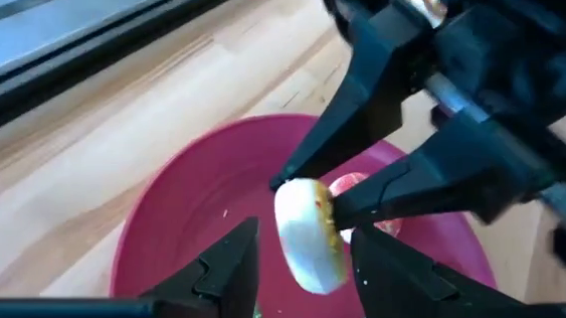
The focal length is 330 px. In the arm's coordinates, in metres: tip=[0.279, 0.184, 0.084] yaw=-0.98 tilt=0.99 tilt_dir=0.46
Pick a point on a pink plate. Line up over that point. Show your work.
Pink plate: at (209, 190)
Where the gripper would land: (305, 247)
Offset right in the image ≈ -0.040 m
Offset up in the image ≈ 0.057 m
Image right, in the arm's axes = (cos(yaw), sin(yaw)) = (cos(-0.98), sin(-0.98)) = (0.557, -0.830)
Image up, in the arm's axes = (-sin(yaw), cos(yaw)) = (0.830, 0.557)
Move = offset right · image right + offset up · image up = -0.040 · (0.557, -0.830) + 0.057 · (0.830, 0.557) = (0.025, 0.065) m
Target = tip + move = (0.279, 0.184) + (0.025, 0.065) = (0.304, 0.249) m
Length of the move = √(0.025² + 0.065²) = 0.070 m
Lined up already (within 0.02 m)? 0.070 ≥ 0.02, so no
